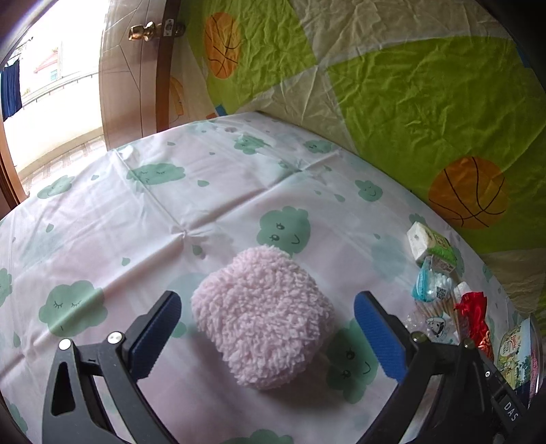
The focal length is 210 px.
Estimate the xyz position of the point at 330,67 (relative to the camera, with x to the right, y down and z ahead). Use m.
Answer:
(0.101, -0.263, 0.243)

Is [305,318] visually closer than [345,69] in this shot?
Yes

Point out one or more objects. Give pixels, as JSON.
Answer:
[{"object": "door", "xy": [133, 68]}, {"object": "pouch", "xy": [473, 314]}, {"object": "tin", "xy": [519, 352]}]

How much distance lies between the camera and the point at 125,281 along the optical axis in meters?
0.12

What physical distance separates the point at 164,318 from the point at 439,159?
1.217 ft

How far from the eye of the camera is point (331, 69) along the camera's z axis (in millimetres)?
244

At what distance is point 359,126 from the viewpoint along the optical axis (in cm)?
28.3

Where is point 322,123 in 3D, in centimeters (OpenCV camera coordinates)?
(10.0, -19.7, 32.7)

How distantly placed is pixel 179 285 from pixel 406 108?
351 millimetres

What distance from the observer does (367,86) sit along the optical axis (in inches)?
9.02

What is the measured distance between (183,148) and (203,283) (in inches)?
8.32

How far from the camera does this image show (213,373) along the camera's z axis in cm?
9.7

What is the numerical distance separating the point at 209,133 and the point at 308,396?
33.6cm

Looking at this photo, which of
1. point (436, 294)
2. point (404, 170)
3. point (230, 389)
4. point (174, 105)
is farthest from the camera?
point (174, 105)

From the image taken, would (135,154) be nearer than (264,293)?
No

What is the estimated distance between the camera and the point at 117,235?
0.14 metres

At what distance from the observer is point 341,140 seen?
0.33 meters

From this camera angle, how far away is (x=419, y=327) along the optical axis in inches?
5.47
